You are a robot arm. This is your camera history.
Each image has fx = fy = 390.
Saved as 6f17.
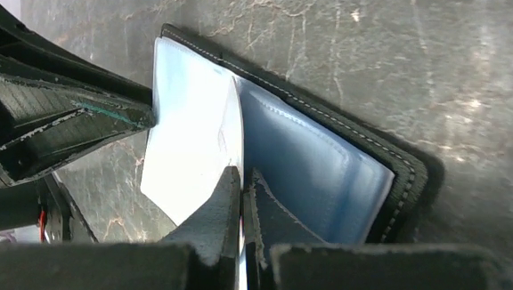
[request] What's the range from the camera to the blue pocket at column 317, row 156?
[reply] 0.127m
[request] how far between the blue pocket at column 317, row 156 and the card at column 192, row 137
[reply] 0.080m
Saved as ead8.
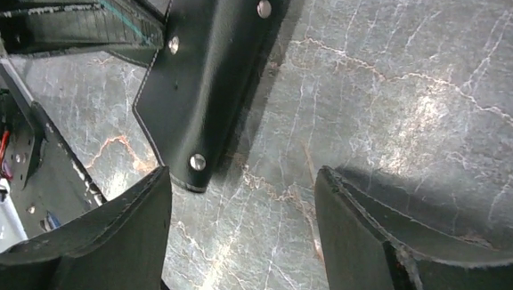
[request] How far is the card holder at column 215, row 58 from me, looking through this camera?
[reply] 0.170m
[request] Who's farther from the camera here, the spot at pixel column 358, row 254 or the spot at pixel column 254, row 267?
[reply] the spot at pixel column 254, row 267
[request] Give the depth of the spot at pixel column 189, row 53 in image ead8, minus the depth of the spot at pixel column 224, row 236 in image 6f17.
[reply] 0.101m
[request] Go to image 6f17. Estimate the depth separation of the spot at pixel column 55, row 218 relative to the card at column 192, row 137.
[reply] 0.248m
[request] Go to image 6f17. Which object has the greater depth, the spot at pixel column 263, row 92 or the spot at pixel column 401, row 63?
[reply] the spot at pixel column 263, row 92
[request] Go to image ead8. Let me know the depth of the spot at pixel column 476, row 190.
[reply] 0.119m
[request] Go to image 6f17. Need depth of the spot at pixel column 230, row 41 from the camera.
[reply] 0.168m
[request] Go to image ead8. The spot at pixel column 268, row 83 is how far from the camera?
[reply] 0.175m
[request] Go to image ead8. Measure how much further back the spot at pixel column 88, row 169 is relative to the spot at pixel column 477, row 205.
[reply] 0.181m
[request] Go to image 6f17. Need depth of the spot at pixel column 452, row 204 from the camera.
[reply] 0.102m
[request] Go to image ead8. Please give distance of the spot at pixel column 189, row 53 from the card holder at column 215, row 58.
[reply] 0.020m
